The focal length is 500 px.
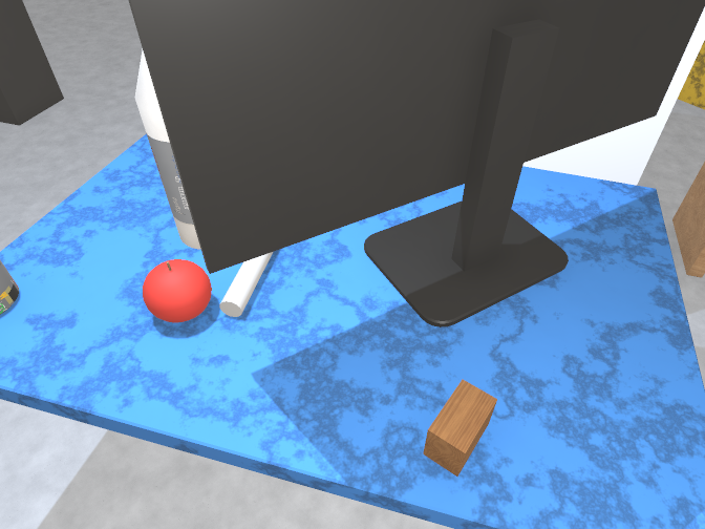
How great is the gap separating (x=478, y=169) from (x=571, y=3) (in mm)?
170

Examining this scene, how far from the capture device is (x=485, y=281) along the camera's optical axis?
57.6cm

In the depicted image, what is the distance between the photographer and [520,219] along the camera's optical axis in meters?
0.659

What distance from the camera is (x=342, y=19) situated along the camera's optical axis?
1.150 ft

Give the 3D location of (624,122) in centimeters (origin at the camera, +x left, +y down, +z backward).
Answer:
(-35.1, -18.2, -61.6)

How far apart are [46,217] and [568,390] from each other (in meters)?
0.672

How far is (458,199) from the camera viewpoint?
70.9 centimetres

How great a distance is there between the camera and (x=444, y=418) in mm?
414

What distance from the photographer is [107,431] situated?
1116mm

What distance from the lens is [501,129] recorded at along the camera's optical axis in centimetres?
46.5

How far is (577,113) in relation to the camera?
0.554m

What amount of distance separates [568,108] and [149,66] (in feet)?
1.421

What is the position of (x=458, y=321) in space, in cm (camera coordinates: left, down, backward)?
(-11.9, 6.3, -54.2)

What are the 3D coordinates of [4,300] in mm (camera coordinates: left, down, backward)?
(366, 38, -554)

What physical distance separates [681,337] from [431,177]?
330mm

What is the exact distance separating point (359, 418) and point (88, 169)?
1751 millimetres

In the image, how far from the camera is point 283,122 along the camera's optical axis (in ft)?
1.240
